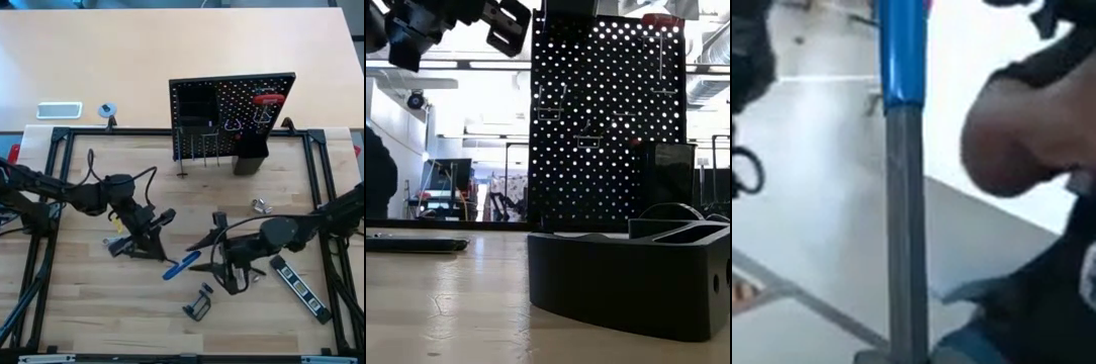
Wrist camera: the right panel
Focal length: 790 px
estimated depth of point (x=786, y=152)	3.55m
range point (x=794, y=311) to point (x=877, y=182)	1.36m
range to point (x=877, y=182)	3.50m
